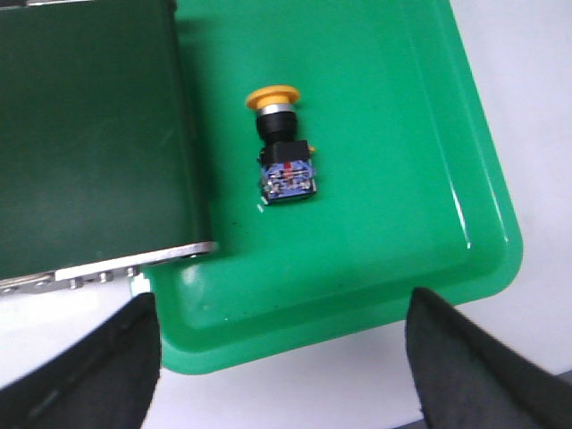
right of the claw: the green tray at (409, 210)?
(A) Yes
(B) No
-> A
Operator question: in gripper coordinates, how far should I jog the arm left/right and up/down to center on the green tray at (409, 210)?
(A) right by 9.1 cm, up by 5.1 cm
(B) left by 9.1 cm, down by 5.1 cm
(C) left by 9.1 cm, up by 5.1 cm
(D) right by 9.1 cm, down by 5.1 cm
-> D
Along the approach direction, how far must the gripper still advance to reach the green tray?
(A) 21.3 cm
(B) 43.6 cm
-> A
